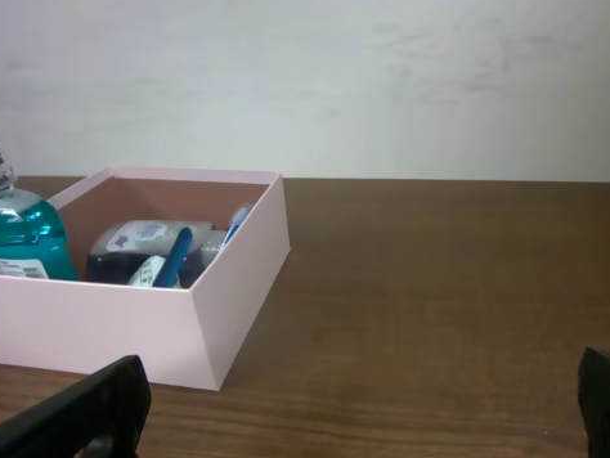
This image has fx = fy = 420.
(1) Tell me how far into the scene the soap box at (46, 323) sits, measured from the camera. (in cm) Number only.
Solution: 28.5
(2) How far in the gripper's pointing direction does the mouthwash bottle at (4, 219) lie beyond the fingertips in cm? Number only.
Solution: 16.6
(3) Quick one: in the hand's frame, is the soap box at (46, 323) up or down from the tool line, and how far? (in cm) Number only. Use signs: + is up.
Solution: -10.9
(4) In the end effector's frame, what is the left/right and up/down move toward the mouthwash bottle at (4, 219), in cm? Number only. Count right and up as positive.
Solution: [-21.8, -3.4]
